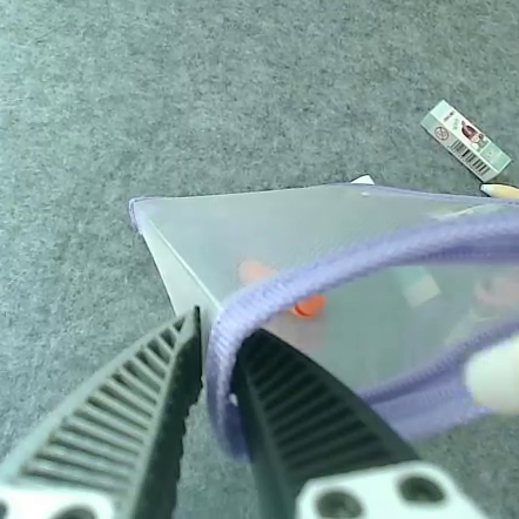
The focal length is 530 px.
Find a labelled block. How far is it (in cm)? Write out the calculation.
Location: (466, 140)
Edge pixels: (431, 110), (499, 173)
Apparent span = √((499 - 431)² + (173 - 110)²) = 93 px
True span ≈ 6.1 cm
Distance = focal length × true span / apparent span = 530 × 6.1 / 93 = 34.8 cm
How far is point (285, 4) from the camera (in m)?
0.372
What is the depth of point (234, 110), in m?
0.336
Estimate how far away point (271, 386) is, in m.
0.108
